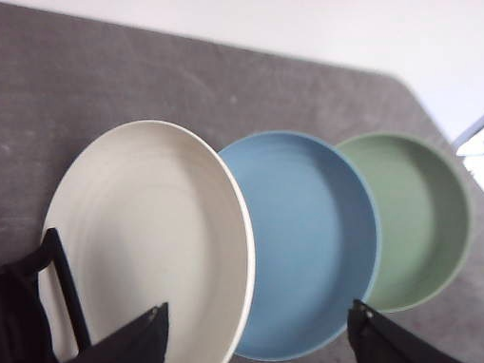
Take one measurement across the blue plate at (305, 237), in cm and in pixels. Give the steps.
Physical span ≈ 18.6 cm
Opposite edges: (295, 133), (313, 351)
Span in pixels = √((313 − 295)² + (351 − 133)²) = 219 px
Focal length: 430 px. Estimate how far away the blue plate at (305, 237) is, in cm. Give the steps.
Depth = focal length × physical span / span in pixels = 430 × 18.6 / 219 = 36.5 cm
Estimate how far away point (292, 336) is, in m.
0.360
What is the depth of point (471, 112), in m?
1.344
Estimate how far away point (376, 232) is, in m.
0.333
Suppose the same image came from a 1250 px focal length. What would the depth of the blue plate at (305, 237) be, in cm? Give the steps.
Depth = focal length × physical span / span in pixels = 1250 × 18.6 / 219 = 106.2 cm
